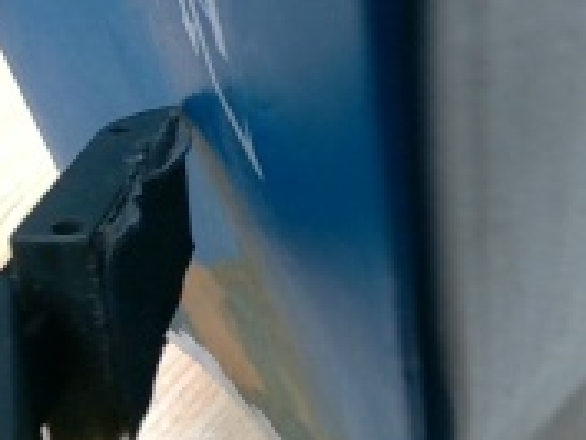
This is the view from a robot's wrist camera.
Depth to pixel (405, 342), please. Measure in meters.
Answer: around 0.060 m
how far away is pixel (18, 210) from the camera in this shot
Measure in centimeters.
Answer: around 25.9 cm
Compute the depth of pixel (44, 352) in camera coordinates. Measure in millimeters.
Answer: around 80 mm
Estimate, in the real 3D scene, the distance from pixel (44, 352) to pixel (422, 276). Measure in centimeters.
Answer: around 4.5 cm
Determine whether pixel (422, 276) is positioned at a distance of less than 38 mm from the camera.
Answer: nope
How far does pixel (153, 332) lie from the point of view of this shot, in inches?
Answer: around 3.7 in
